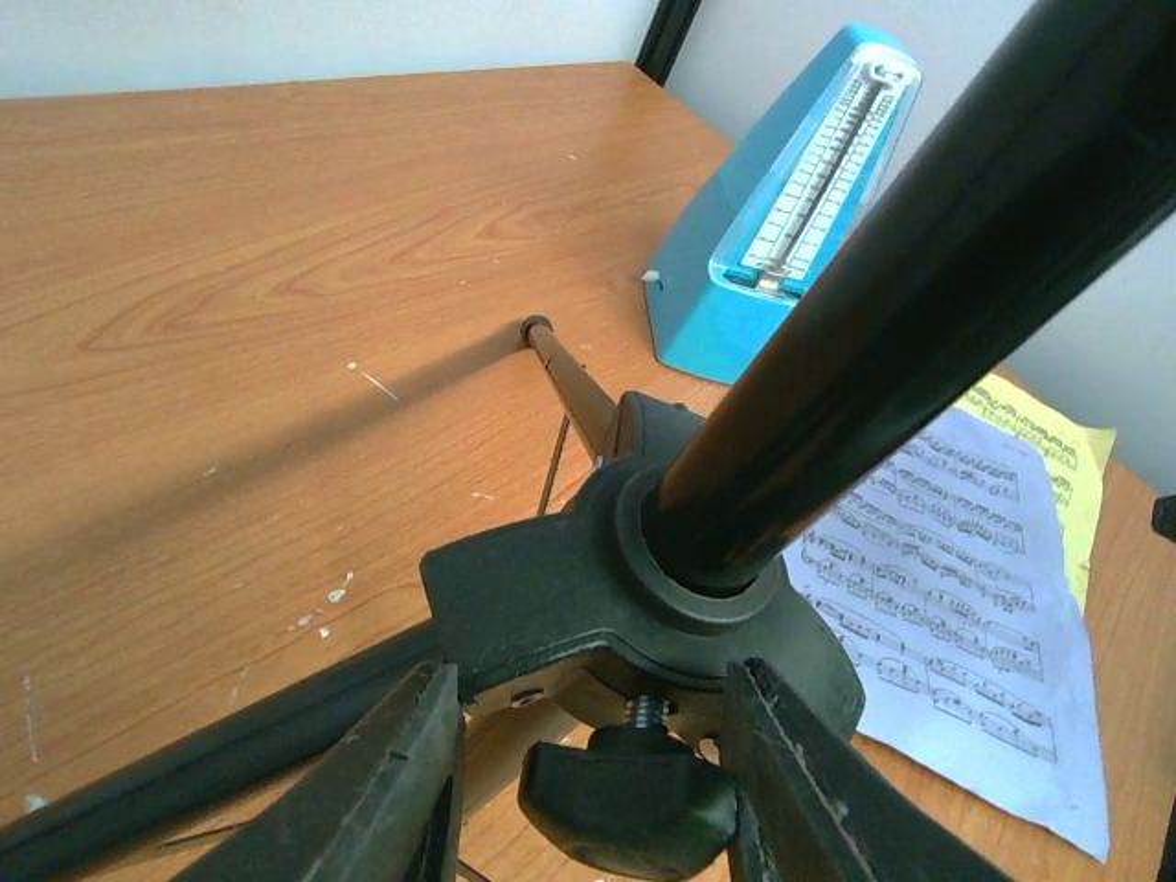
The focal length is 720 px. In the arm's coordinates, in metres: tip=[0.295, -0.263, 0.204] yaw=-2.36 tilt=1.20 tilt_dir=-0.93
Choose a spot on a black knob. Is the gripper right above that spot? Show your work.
Black knob: pixel (631, 807)
Spot straight below the gripper: (592, 706)
Error right in the picture ≈ 0.004 m
Error up in the picture ≈ -0.013 m
Picture right, in the arm's axes = (cos(yaw), sin(yaw)) = (cos(-2.36), sin(-2.36)) = (-0.710, -0.704)
Picture up, in the arm's axes = (-sin(yaw), cos(yaw)) = (0.704, -0.710)
Move = error right × picture right + error up × picture up = 0.004 × (-0.710, -0.704) + (-0.013) × (0.704, -0.710) = (-0.012, 0.006) m
New position = tip + move = (0.295, -0.263) + (-0.012, 0.006) = (0.283, -0.257) m
Distance to move = √((-0.012)² + 0.006²) = 0.013 m
Lined up (within 0.02 m)? 0.013 < 0.02, so yes
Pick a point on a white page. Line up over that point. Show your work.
White page: pixel (932, 568)
Spot straight below the gripper: (592, 706)
Error right in the picture ≈ 0.280 m
Error up in the picture ≈ 0.193 m
Picture right, in the arm's axes = (cos(yaw), sin(yaw)) = (cos(-2.36), sin(-2.36)) = (-0.710, -0.704)
Picture up, in the arm's axes = (-sin(yaw), cos(yaw)) = (0.704, -0.710)
Move = error right × picture right + error up × picture up = 0.280 × (-0.710, -0.704) + 0.193 × (0.704, -0.710) = (-0.063, -0.334) m
New position = tip + move = (0.295, -0.263) + (-0.063, -0.334) = (0.232, -0.597) m
Distance to move = √((-0.063)² + (-0.334)²) = 0.340 m
Already lined up (within 0.02 m)? 0.340 ≥ 0.02, so no
